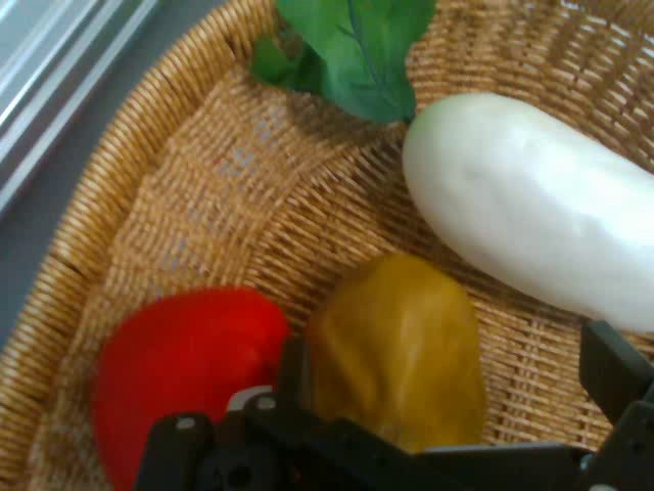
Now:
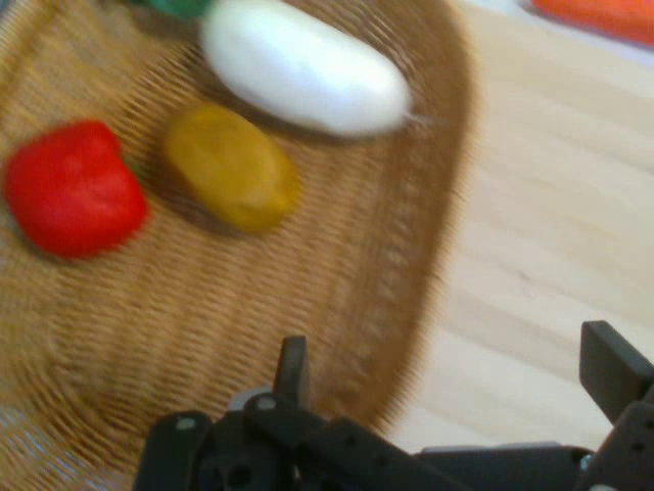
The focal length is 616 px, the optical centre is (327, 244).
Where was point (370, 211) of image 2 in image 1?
hidden
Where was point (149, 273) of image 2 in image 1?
out of view
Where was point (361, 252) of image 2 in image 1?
out of view
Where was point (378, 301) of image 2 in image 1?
out of view
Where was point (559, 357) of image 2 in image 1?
out of view
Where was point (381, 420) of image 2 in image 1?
out of view
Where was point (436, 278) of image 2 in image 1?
out of view
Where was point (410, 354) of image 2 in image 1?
out of view
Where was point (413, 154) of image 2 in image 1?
out of view
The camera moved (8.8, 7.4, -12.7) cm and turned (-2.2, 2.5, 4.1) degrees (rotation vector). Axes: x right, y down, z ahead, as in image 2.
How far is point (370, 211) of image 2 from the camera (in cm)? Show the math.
Match in image 1: hidden, so can't triangulate
Depth by eye ~ 37.1 cm
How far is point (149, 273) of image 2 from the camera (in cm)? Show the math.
Match in image 1: out of view, so can't triangulate
Depth by eye ~ 36.4 cm
